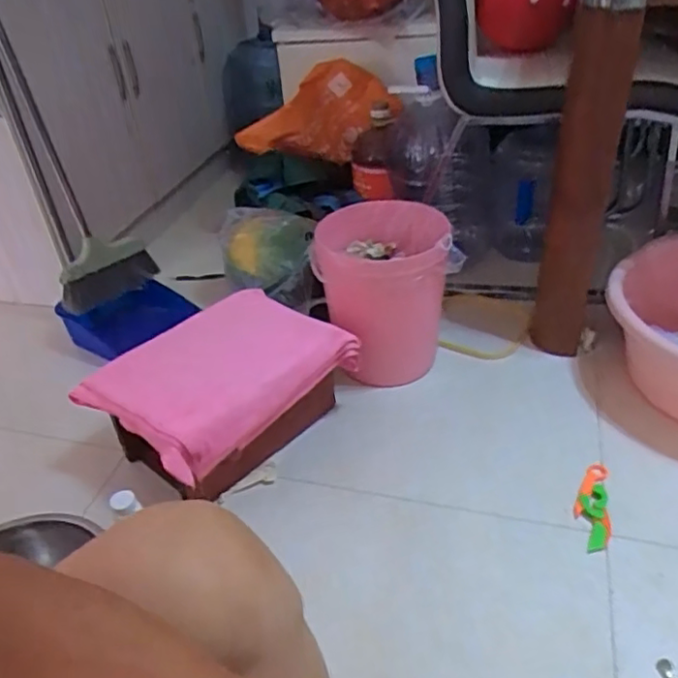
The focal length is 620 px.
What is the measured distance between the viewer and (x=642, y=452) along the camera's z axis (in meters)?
1.068

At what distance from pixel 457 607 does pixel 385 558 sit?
13.4cm

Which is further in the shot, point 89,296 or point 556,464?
point 89,296

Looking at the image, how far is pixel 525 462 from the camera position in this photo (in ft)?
3.536

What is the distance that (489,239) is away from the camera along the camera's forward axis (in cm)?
149.3

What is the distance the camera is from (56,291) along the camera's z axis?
4.773 ft

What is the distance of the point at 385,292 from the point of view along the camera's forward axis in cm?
112.3

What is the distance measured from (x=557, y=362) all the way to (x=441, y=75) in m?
0.641

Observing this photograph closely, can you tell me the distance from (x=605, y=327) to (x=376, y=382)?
480mm

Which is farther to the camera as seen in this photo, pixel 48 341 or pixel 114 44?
pixel 48 341

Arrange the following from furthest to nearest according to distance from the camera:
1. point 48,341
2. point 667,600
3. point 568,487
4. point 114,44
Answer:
point 48,341
point 114,44
point 568,487
point 667,600

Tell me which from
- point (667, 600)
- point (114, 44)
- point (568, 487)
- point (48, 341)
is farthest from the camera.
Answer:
point (48, 341)

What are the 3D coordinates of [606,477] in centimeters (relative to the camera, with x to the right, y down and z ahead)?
(44.3, 22.8, 102.8)

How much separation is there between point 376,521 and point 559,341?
1.841 ft

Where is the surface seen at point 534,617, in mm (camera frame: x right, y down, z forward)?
(270, 385, 858)

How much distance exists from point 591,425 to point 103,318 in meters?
1.048

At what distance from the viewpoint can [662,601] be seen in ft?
2.781

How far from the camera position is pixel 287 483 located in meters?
1.090

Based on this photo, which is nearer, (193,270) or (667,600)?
(667,600)

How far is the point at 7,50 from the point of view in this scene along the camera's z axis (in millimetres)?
1080

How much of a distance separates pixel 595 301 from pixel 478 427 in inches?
15.31

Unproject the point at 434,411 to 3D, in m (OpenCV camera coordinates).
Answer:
(0.183, 0.139, 1.193)

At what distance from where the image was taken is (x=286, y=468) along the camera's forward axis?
3.659 feet
